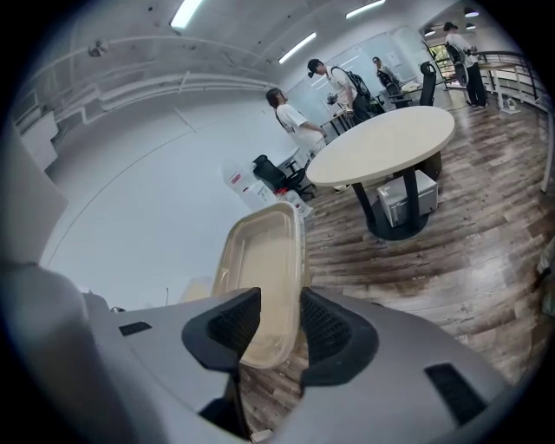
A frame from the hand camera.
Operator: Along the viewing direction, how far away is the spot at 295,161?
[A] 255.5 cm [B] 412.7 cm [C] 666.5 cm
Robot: [A] 255.5 cm
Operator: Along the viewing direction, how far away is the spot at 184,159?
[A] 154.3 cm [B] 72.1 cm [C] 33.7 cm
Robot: [A] 154.3 cm
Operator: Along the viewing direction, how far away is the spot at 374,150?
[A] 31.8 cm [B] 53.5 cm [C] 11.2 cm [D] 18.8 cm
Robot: [B] 53.5 cm
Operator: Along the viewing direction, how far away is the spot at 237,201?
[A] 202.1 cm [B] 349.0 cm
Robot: [A] 202.1 cm
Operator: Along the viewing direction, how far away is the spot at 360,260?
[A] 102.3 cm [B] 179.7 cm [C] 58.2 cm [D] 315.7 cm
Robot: [A] 102.3 cm
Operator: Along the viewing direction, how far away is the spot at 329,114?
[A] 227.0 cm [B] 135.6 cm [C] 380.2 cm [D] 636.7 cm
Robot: [C] 380.2 cm
